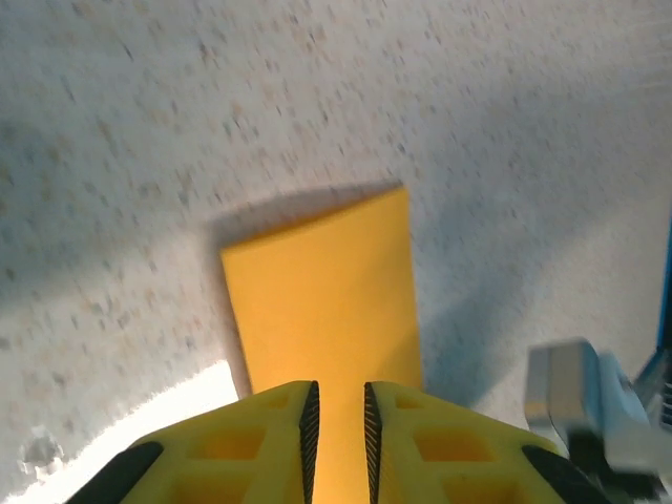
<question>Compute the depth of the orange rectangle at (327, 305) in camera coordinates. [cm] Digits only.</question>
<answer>16.7</answer>
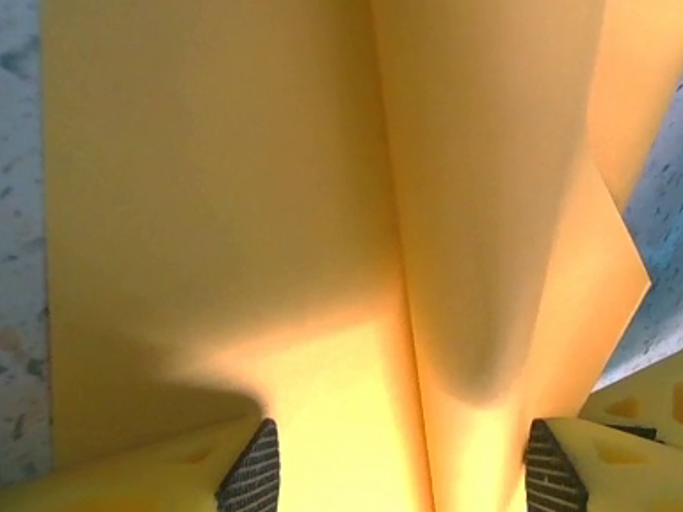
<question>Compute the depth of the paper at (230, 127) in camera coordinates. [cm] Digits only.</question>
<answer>6.8</answer>
